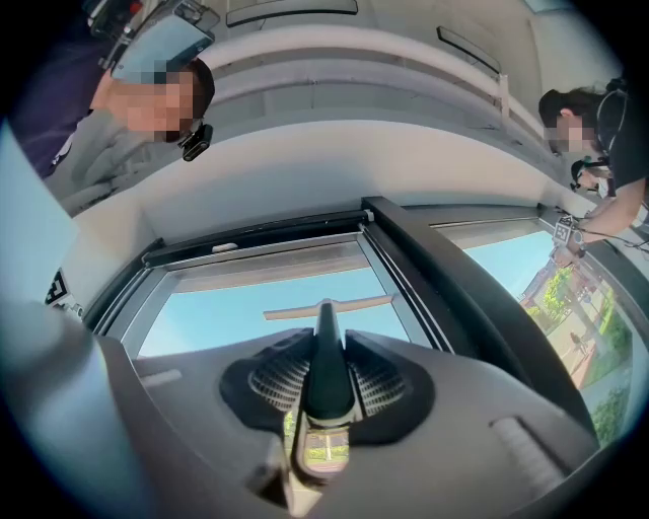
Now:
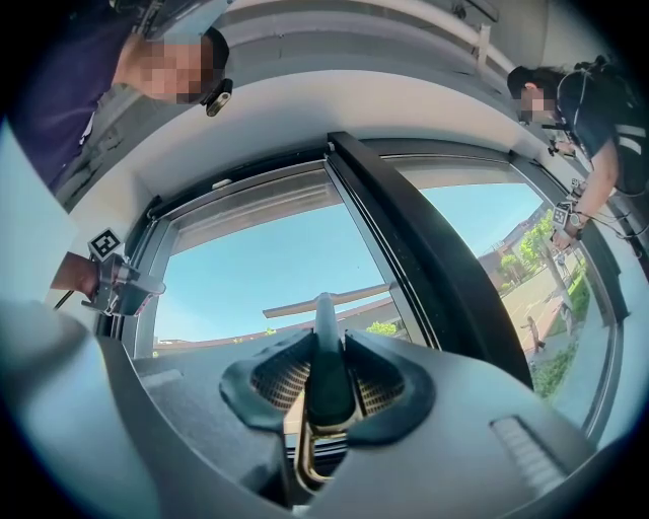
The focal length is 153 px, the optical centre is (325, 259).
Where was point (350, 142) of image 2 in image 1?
[386, 205]
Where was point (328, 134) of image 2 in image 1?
[362, 198]
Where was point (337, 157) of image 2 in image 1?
[373, 225]
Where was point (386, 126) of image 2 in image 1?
[425, 188]
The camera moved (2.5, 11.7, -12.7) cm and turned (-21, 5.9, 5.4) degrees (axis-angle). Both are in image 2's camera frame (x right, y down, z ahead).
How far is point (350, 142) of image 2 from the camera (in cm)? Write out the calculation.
Match in image 1: (386, 205)
Lens distortion: too large to triangulate
Depth ≈ 43.4 cm
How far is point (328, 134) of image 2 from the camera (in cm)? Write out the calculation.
Match in image 1: (362, 198)
Lens distortion: too large to triangulate
Depth ≈ 49.1 cm
